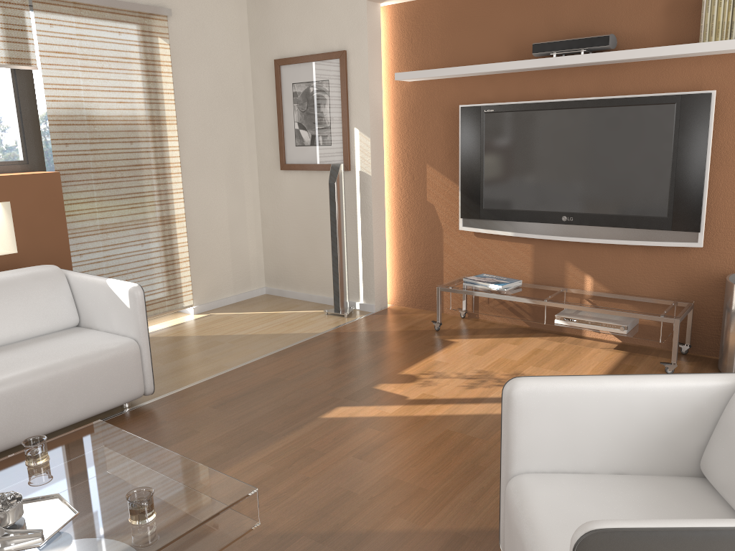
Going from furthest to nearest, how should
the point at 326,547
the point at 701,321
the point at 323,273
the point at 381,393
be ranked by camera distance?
the point at 323,273 → the point at 701,321 → the point at 381,393 → the point at 326,547

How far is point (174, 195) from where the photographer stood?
485 cm

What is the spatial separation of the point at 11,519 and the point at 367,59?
376 cm

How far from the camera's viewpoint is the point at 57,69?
405 centimetres

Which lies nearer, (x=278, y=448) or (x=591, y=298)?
(x=278, y=448)

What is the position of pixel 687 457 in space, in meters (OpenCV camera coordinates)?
(0.94, 0.53, 1.87)

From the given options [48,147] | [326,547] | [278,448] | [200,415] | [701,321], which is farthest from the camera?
[48,147]

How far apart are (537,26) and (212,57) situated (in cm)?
249

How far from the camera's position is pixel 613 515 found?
1665 millimetres

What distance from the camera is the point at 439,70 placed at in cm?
436

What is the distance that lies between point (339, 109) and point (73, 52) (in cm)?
185

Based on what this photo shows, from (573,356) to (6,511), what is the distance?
3123 millimetres

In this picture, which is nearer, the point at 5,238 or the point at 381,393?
the point at 381,393

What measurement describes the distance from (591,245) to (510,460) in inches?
102

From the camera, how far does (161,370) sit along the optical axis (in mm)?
3896

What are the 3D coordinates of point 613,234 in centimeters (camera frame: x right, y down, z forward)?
(154, -25, 399)

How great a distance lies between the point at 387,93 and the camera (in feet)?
16.0

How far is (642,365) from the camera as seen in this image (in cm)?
374

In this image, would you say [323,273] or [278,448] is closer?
[278,448]

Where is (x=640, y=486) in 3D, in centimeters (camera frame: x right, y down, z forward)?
(77, 60, 180)

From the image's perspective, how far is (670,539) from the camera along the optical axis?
1.15 meters

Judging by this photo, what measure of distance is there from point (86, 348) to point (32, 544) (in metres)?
1.53

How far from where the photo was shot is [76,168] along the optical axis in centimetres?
422
